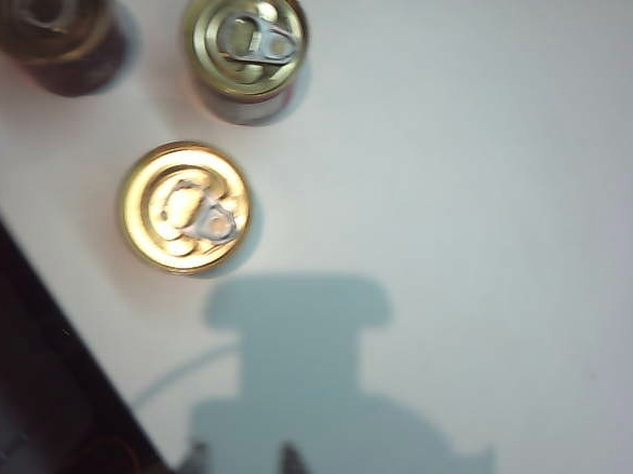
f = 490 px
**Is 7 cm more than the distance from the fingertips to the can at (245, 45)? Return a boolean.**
false

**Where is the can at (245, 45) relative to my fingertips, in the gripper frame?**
left by 1.5 cm; up by 4.9 cm; forward by 16.3 cm

